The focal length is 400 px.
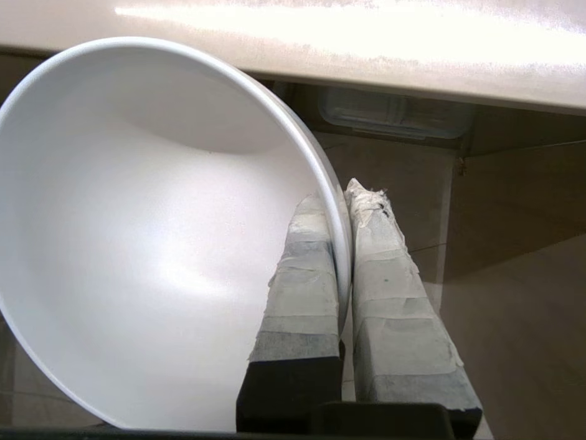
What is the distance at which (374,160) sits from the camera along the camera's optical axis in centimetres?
107.0

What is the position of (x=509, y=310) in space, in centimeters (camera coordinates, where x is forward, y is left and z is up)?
(54.2, -30.0, -12.5)

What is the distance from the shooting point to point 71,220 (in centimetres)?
14.8

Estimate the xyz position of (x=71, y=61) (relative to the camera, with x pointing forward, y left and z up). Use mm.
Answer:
(111, 60, 43)

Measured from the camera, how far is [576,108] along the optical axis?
181 mm

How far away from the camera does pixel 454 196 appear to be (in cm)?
98.8

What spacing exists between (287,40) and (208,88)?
0.285 feet

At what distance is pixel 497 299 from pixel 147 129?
0.603 metres

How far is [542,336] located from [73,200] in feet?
1.577

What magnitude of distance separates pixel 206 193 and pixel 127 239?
35 mm

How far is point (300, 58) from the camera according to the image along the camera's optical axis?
7.84 inches

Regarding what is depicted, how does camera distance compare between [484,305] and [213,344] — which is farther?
[484,305]

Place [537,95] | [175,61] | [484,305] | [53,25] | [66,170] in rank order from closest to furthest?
[175,61], [66,170], [537,95], [53,25], [484,305]

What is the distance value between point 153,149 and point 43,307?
0.217 ft

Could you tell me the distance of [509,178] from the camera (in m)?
0.585

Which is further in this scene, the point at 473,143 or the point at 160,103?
the point at 473,143

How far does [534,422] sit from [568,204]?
9.89 inches

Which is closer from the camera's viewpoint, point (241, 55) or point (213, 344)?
point (213, 344)

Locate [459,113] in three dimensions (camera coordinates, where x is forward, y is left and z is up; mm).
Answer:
(781, -329, 209)

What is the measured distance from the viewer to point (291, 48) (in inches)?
7.85

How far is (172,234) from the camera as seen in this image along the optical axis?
0.541 ft

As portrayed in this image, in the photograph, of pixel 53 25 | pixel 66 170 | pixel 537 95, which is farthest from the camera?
pixel 53 25

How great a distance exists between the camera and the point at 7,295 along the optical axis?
13.2cm
